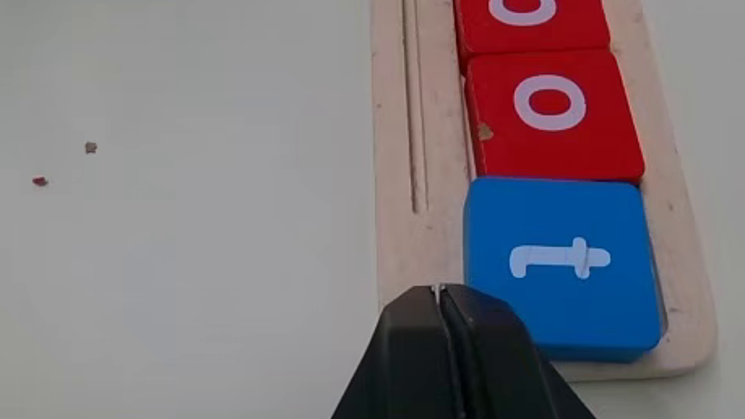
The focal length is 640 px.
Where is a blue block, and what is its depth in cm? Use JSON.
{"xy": [554, 247], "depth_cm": 12.0}
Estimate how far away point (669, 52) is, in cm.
15.8
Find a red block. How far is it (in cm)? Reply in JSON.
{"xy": [551, 117], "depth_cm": 13.7}
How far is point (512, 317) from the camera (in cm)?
7.9
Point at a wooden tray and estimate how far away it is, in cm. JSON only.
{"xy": [424, 158], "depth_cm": 14.5}
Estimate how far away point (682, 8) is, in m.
0.16
